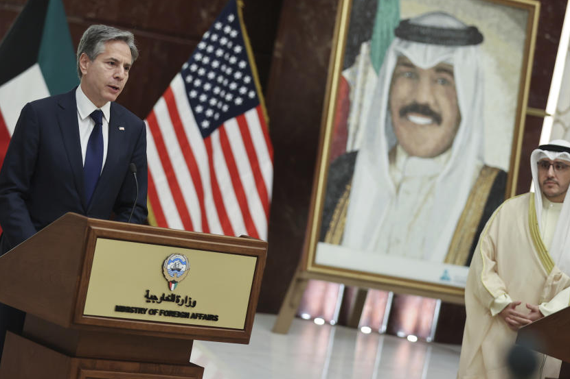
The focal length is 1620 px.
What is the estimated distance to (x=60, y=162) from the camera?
4831mm

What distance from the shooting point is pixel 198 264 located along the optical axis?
427cm

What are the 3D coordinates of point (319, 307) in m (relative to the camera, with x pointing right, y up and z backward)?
(0.32, -1.09, -14.96)

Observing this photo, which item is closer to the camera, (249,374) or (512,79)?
(249,374)

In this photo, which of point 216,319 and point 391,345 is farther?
point 391,345

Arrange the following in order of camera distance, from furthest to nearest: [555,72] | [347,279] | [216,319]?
1. [555,72]
2. [347,279]
3. [216,319]

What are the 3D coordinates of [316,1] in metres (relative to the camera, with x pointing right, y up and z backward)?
(0.28, 1.69, -14.56)

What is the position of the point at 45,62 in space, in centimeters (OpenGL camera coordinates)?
(-174, 93, -1185)

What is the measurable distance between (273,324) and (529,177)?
9.63 ft

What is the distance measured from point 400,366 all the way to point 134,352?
24.6ft

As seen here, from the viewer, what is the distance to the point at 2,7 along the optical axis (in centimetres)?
1369

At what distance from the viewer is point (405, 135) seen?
1275 cm

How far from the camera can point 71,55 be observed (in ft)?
39.5

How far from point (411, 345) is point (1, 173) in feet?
31.9

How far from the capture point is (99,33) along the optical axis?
496cm

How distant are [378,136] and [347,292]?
267cm

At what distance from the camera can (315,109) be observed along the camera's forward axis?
1477 centimetres

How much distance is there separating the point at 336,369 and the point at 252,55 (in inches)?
144

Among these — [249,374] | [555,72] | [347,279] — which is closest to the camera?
[249,374]

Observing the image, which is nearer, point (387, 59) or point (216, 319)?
point (216, 319)

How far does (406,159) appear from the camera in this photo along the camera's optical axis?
1273 centimetres

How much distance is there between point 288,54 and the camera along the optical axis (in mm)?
14519

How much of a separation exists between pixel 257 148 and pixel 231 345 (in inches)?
78.7
